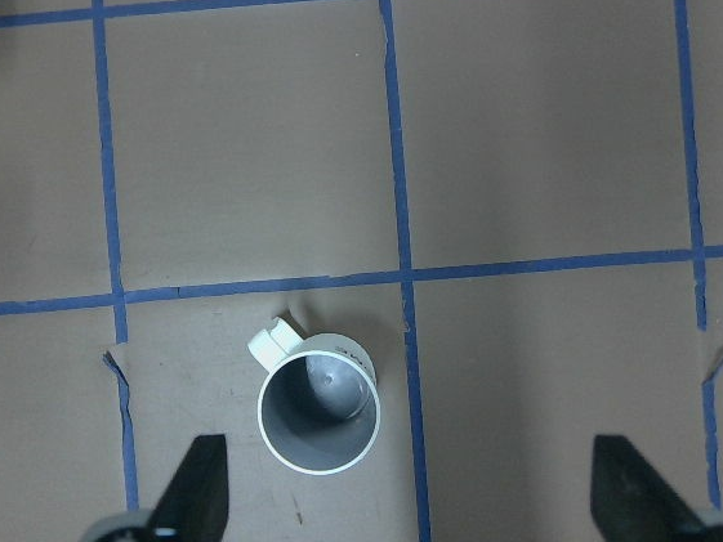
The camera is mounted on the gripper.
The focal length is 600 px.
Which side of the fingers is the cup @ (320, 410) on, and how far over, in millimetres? left: 47
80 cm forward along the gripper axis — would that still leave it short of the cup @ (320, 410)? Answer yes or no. No
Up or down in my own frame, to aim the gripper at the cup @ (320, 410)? down
